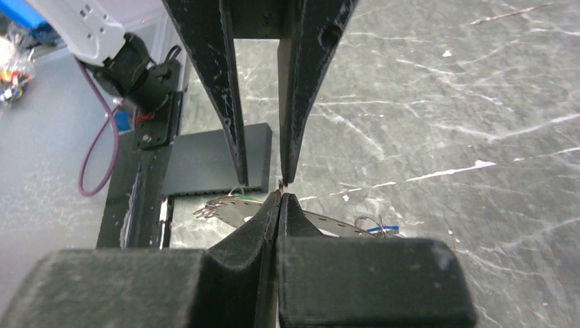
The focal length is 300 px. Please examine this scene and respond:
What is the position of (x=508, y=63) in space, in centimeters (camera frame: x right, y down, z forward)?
(28.5, -13.2, 39.2)

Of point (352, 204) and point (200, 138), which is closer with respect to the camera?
point (352, 204)

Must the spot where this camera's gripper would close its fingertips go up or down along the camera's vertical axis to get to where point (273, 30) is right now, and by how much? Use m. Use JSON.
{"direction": "up", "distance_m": 0.087}

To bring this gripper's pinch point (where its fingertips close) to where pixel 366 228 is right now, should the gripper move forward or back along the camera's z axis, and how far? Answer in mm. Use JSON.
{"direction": "forward", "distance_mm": 202}

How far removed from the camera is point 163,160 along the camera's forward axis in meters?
0.49

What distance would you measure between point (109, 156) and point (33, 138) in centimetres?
25.1

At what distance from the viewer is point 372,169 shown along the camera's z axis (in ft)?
1.25

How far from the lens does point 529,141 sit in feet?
1.12

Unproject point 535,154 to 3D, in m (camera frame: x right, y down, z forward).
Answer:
(0.274, -0.010, 0.334)

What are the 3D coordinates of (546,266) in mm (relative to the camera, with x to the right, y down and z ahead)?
(245, 102, 287)

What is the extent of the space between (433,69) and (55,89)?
0.80 m

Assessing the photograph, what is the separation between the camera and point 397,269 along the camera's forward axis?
3.2 centimetres

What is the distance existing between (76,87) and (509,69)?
0.83 m

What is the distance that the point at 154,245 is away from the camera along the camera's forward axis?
42.3 centimetres

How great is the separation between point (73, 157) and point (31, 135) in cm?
17.2

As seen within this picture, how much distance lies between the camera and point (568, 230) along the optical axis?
0.29 m

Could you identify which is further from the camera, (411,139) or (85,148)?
(85,148)

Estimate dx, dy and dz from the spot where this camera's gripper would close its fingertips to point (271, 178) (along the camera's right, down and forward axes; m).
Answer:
(-0.027, 0.004, 0.268)

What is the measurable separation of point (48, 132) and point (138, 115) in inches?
9.63

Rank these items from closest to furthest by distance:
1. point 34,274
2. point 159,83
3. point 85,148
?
point 34,274
point 159,83
point 85,148

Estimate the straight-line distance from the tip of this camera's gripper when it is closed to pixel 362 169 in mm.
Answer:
254

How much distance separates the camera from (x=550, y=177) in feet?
1.05

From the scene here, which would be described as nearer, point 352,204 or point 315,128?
point 352,204

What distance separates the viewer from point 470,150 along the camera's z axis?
1.169 feet

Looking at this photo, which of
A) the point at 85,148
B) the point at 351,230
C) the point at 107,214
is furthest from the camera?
the point at 85,148

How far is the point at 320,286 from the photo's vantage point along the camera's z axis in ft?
0.10

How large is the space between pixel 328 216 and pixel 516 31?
370 mm
